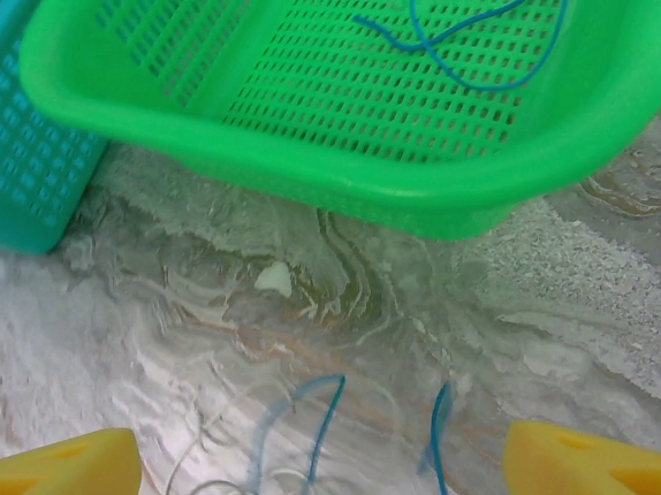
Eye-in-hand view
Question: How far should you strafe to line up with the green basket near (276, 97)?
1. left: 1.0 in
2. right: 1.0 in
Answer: 1. left: 1.0 in

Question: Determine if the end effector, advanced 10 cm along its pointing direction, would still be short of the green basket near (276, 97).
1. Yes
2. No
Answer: 1. Yes

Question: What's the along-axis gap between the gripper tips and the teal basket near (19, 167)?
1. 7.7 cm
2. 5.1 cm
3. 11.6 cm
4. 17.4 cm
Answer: 4. 17.4 cm

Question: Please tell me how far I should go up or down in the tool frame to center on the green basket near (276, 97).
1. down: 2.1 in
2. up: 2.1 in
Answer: 2. up: 2.1 in

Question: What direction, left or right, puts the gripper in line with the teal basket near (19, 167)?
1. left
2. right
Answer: 1. left

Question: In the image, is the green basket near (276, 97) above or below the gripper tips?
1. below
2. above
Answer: 2. above

